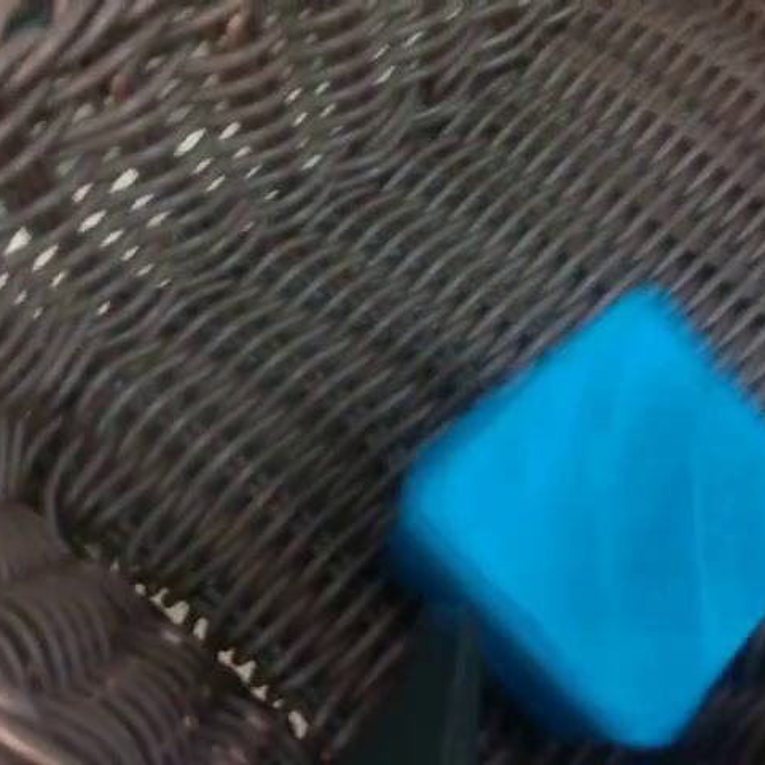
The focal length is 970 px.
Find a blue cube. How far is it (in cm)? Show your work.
Location: (617, 510)
Edge pixels: (496, 392), (730, 659)
Apparent size = √((730 − 496)² + (659 − 392)²) = 355 px
Physical size ≈ 5.2 cm
Distance = focal length × physical size / apparent size = 970 × 5.2 / 355 = 14.2 cm
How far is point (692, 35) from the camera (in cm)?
25.5
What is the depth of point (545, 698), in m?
0.156
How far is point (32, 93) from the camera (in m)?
0.155
